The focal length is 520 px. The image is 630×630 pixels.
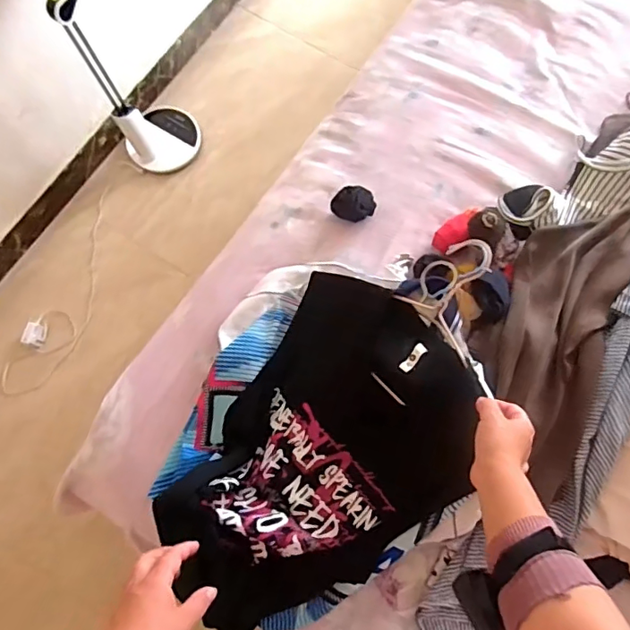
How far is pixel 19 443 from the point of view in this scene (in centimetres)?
140.2

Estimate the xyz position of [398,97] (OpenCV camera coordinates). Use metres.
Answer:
(0.166, -0.387, 1.001)

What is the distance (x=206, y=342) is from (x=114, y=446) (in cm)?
22.4

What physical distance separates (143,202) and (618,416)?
129.9 cm

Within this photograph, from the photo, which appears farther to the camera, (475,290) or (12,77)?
(12,77)

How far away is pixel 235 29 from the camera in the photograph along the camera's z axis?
1.634m

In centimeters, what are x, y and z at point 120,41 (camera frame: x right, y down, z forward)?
(-43.9, -63.1, 142.0)

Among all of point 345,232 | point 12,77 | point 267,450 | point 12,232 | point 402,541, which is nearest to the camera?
point 402,541

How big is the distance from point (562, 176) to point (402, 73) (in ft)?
1.205

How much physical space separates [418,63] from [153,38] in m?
0.794

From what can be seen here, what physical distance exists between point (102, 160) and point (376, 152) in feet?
2.870

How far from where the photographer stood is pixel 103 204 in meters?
1.519

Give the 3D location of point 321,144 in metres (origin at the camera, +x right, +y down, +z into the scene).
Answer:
(0.025, -0.296, 0.995)

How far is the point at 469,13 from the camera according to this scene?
3.369ft

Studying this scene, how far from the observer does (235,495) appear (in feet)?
2.393

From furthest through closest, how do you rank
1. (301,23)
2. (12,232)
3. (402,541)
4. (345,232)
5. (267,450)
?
1. (301,23)
2. (12,232)
3. (345,232)
4. (267,450)
5. (402,541)

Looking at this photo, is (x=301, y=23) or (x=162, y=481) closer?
(x=162, y=481)

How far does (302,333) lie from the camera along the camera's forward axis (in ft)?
2.668

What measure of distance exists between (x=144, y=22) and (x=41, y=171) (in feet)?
1.467

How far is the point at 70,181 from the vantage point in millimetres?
1507

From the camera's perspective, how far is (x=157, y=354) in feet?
3.065

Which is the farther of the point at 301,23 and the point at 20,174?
the point at 301,23

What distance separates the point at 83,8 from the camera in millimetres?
1298
